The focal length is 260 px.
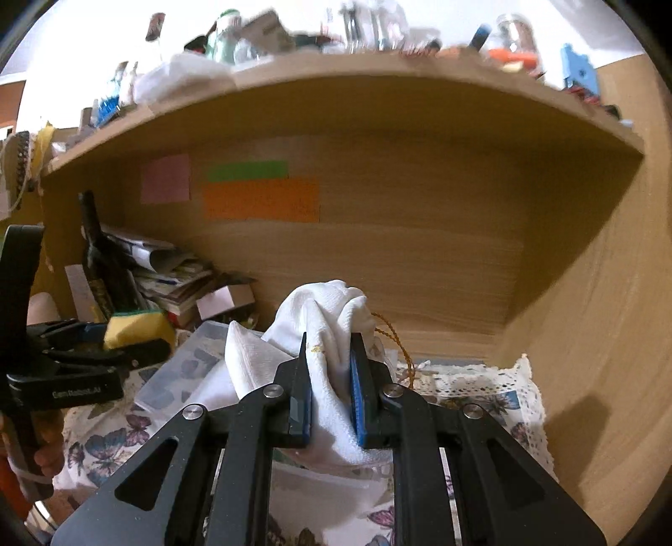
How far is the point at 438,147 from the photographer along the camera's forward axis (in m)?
0.29

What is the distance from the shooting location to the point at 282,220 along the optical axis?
0.38 metres

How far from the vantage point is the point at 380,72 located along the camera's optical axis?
106 mm

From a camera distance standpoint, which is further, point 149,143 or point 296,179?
point 296,179

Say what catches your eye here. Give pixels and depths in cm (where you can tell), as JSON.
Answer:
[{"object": "white cloth", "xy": [324, 319], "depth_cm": 11.2}, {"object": "sponge", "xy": [135, 328], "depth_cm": 16.3}, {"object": "wooden wall", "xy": [609, 336]}, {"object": "box", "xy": [189, 361], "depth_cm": 28.9}, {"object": "wooden shelf", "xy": [378, 84], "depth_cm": 12.5}]

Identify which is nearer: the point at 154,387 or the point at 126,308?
the point at 154,387

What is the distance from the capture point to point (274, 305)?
440 mm

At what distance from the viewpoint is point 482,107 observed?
132mm

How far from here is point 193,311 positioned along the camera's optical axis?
15.02 inches

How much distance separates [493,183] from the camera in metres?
0.29

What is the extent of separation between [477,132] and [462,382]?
1.038 feet

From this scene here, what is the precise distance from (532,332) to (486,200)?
19.3cm

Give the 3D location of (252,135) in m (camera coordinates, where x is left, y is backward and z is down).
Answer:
(0.110, -0.320, -0.206)

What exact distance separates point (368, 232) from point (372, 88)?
23.6 centimetres

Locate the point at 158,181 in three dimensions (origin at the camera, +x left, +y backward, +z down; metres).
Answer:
(0.329, -0.393, -0.187)

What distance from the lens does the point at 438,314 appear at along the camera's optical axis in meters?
0.38

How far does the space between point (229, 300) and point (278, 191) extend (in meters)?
0.18
